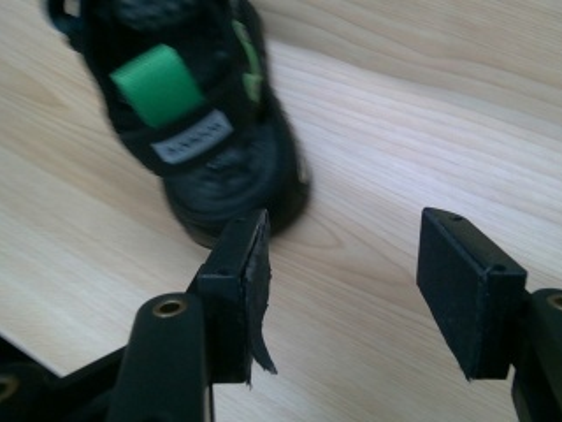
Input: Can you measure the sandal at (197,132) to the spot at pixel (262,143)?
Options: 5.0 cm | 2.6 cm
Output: 5.0 cm
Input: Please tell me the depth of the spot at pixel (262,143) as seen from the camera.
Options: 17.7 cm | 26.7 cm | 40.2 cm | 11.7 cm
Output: 17.7 cm
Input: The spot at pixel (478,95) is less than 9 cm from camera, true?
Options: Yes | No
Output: No
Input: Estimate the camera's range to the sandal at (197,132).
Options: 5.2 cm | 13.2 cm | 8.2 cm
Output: 13.2 cm
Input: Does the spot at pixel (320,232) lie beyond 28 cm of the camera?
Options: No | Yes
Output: No
